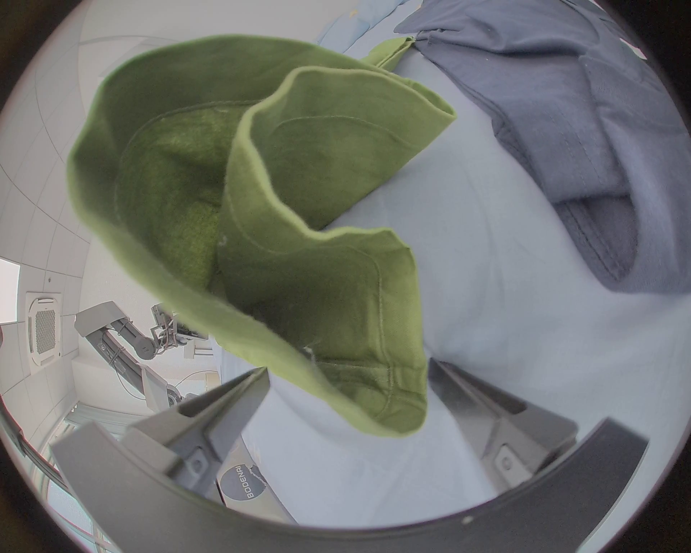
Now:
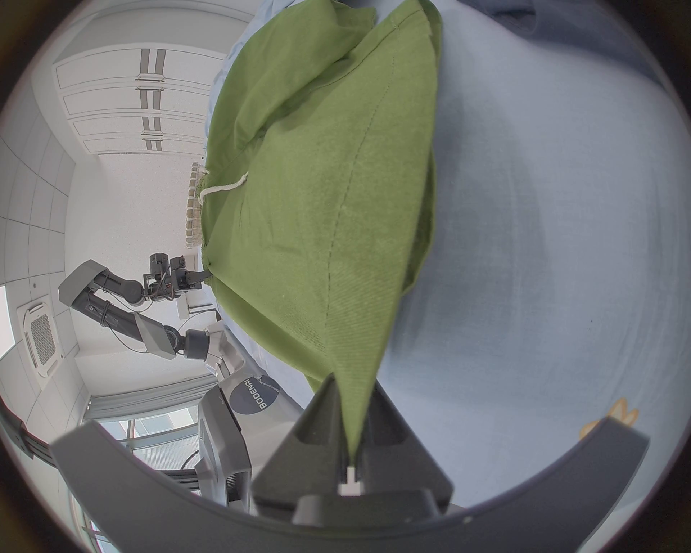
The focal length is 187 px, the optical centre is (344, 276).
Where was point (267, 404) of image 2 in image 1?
[254, 495]
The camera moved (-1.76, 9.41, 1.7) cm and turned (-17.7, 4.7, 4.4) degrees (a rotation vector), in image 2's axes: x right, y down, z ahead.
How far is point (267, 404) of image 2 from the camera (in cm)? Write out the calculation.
Match in image 1: (254, 495)
Lens distortion: too large to triangulate
Depth: about 22.0 cm
